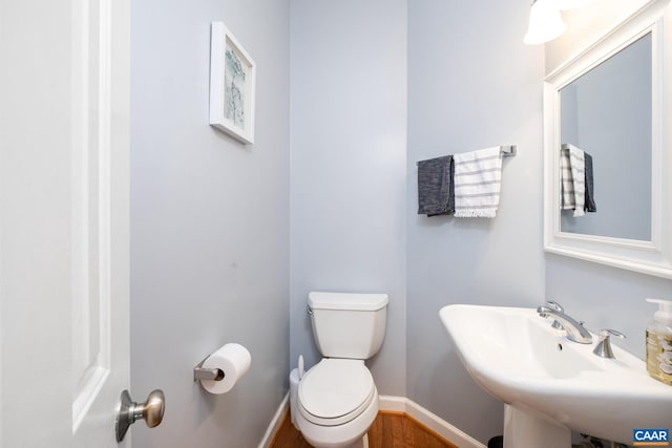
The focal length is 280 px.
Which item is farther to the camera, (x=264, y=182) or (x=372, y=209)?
(x=372, y=209)

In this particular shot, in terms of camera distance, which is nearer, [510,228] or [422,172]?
[510,228]

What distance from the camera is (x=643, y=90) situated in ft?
2.54

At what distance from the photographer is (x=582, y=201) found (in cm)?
100

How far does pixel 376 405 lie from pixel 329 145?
146cm

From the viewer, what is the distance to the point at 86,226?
0.34 metres

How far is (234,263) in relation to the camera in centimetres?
110

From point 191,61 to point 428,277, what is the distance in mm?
1477

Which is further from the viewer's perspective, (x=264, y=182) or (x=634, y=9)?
(x=264, y=182)

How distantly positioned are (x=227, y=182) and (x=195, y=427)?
81 cm

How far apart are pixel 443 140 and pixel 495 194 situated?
0.45 m

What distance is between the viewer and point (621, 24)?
82 cm

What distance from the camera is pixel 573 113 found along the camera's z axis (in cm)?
103

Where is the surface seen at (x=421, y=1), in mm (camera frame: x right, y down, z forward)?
(508, -1321, 1649)

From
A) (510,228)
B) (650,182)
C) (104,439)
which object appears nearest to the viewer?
(104,439)

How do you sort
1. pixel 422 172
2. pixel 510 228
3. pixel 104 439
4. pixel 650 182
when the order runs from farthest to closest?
pixel 422 172
pixel 510 228
pixel 650 182
pixel 104 439

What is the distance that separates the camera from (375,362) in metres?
1.76

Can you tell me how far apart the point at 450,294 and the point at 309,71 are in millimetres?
1617

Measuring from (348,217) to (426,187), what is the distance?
1.71 feet

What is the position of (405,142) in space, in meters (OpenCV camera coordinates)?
(0.44, -0.51, 1.73)

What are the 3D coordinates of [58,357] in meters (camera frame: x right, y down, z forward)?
(-0.27, 0.13, 0.27)

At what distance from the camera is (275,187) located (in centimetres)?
158

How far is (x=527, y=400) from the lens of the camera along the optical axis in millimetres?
641
